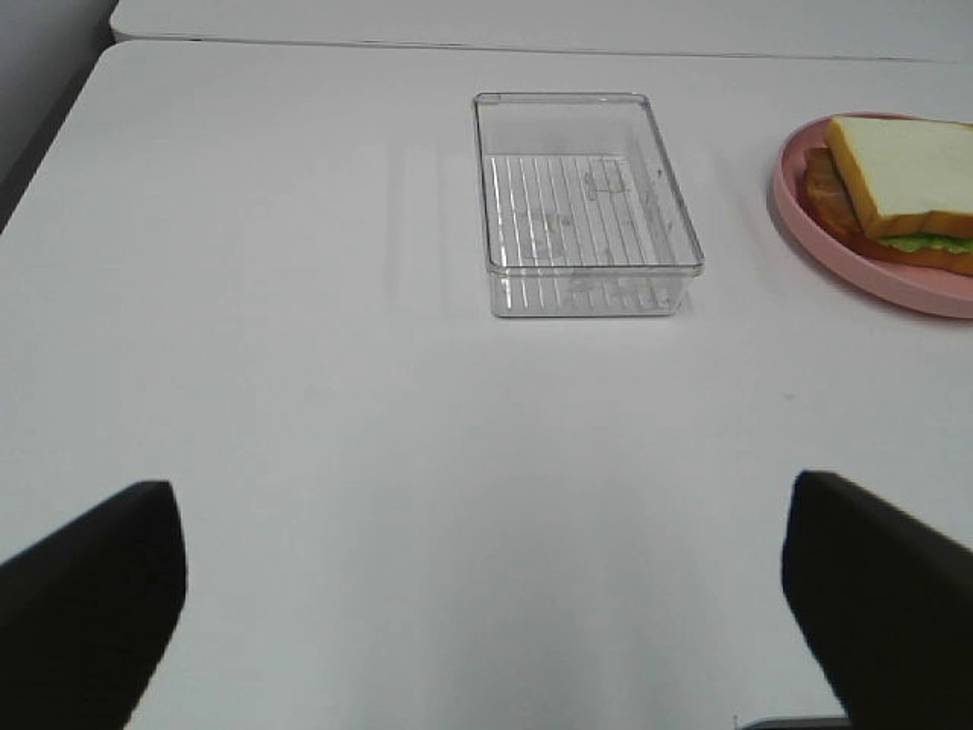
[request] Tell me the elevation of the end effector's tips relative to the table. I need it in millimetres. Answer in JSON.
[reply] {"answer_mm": 245}
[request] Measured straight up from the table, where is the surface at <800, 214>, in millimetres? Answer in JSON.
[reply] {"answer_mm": 25}
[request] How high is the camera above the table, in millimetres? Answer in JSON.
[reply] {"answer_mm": 357}
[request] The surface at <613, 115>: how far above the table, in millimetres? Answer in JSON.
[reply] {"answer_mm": 32}
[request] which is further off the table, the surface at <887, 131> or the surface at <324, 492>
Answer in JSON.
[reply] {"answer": "surface at <887, 131>"}
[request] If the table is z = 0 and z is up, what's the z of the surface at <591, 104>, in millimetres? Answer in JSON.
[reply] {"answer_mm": 41}
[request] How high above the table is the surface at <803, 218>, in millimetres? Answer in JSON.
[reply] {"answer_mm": 25}
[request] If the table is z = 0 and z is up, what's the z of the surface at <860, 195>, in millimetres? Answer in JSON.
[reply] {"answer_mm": 33}
